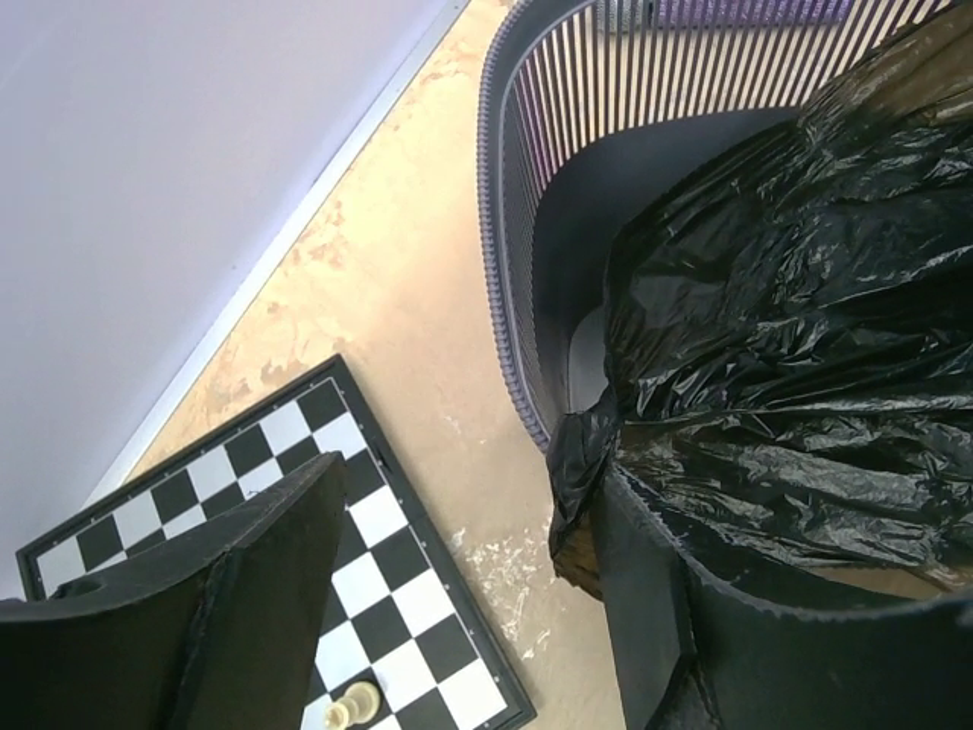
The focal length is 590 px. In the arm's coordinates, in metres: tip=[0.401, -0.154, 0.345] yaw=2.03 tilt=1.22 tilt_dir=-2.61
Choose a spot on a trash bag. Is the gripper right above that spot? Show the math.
Trash bag: at (829, 338)
Where the gripper would land: (560, 554)
Offset right in the image ~ 0.110 m
Offset up in the image ~ 0.048 m
Image right, in the arm's axes = (cos(yaw), sin(yaw)) = (cos(2.03), sin(2.03)) = (-0.443, 0.896)
Image up, in the arm's axes = (-sin(yaw), cos(yaw)) = (-0.896, -0.443)
Move = offset right * image right + offset up * image up = 0.110 * (-0.443, 0.896) + 0.048 * (-0.896, -0.443) = (-0.092, 0.077) m
Target = tip + move = (0.401, -0.154) + (-0.092, 0.077) = (0.309, -0.077) m
Distance to move = sqrt((-0.092)**2 + 0.077**2) = 0.120 m
Lined up (within 0.02 m)? 0.120 >= 0.02, so no
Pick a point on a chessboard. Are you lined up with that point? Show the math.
Chessboard: at (403, 630)
Where the gripper would land: (560, 554)
Offset right in the image ~ -0.113 m
Offset up in the image ~ -0.052 m
Image right, in the arm's axes = (cos(yaw), sin(yaw)) = (cos(2.03), sin(2.03)) = (-0.443, 0.896)
Image up, in the arm's axes = (-sin(yaw), cos(yaw)) = (-0.896, -0.443)
Move = offset right * image right + offset up * image up = -0.113 * (-0.443, 0.896) + (-0.052) * (-0.896, -0.443) = (0.097, -0.078) m
Target = tip + move = (0.401, -0.154) + (0.097, -0.078) = (0.498, -0.232) m
Distance to move = sqrt(0.097**2 + (-0.078)**2) = 0.124 m
Lined up (within 0.02 m)? 0.124 >= 0.02, so no
